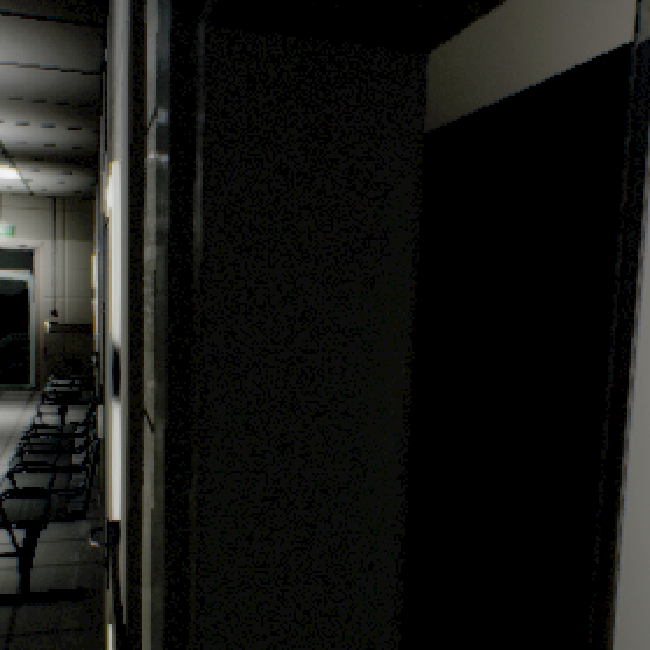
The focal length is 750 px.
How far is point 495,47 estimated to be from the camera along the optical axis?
1.48 m

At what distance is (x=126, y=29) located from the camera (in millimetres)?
1415

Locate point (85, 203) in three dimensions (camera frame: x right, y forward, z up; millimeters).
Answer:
(-4099, 12822, 2011)

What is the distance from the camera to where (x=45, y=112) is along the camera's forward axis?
21.2ft

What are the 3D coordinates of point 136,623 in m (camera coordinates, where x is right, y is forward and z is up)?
(-0.36, 1.38, -0.57)

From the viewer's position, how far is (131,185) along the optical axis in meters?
1.34

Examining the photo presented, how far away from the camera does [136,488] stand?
1365 millimetres

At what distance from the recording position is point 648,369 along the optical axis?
0.82m

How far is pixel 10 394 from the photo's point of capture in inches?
481

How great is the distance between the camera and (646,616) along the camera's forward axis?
841mm

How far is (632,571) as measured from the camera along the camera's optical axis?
2.73 feet

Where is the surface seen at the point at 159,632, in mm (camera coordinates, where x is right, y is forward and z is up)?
(-170, 740, -317)
